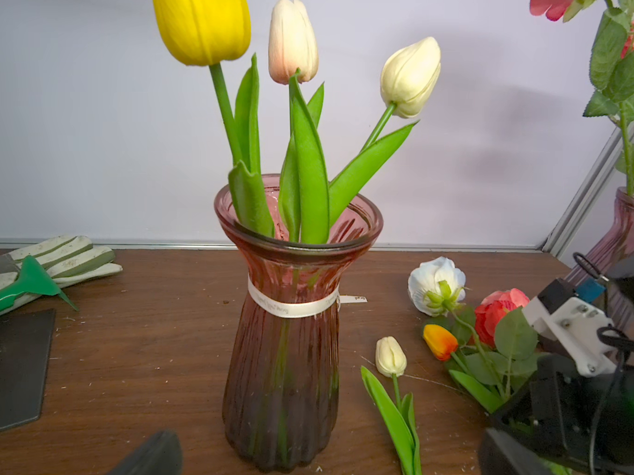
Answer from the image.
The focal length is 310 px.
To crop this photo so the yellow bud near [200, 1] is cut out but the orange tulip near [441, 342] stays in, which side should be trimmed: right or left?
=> left
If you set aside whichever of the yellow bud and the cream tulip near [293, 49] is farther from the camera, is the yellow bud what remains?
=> yes
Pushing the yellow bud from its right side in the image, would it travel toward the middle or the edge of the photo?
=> the edge
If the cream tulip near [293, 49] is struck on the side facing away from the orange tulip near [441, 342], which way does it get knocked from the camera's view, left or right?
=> right
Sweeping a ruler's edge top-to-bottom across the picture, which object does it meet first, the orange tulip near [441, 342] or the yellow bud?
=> the yellow bud
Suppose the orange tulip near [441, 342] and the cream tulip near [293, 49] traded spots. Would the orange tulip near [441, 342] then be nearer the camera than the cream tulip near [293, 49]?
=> yes
